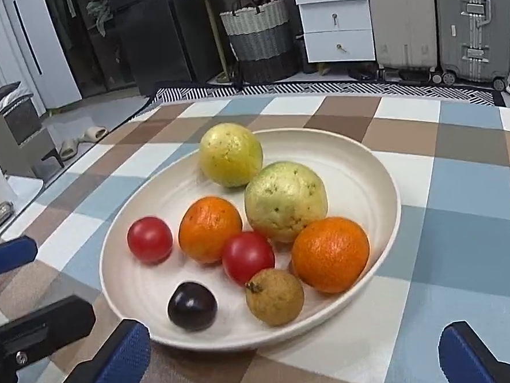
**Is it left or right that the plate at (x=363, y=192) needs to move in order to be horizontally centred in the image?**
left

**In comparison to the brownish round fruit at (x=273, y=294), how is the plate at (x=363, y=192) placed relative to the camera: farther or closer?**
farther

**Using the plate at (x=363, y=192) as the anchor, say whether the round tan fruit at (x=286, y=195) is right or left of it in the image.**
left

